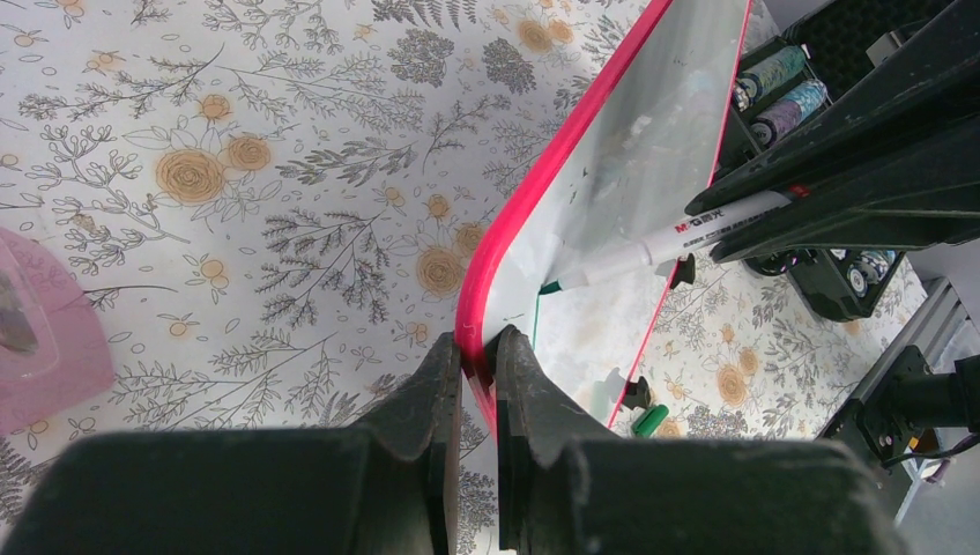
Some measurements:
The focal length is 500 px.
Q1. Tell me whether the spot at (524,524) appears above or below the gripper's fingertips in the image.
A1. below

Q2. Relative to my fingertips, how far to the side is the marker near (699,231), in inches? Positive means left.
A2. -2.6

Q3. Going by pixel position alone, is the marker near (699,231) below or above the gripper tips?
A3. above

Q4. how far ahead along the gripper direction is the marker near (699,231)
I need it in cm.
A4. 2.7

